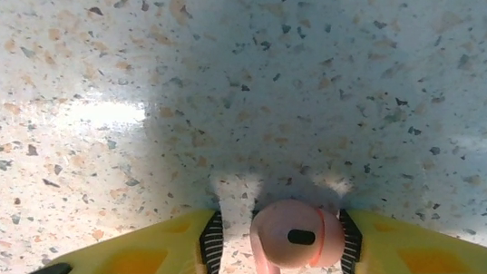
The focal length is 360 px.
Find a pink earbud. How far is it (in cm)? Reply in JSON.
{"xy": [294, 234], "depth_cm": 8.0}
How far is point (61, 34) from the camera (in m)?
0.07
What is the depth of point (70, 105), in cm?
7.8
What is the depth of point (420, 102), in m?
0.08
